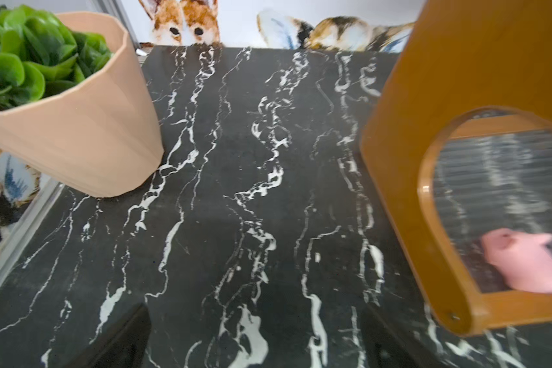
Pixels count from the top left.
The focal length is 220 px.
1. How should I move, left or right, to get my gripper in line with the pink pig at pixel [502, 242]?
Right
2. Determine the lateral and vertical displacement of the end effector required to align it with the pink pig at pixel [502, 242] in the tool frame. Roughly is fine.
Right 19 centimetres; down 2 centimetres
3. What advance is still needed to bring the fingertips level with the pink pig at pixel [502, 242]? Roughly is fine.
~7 centimetres
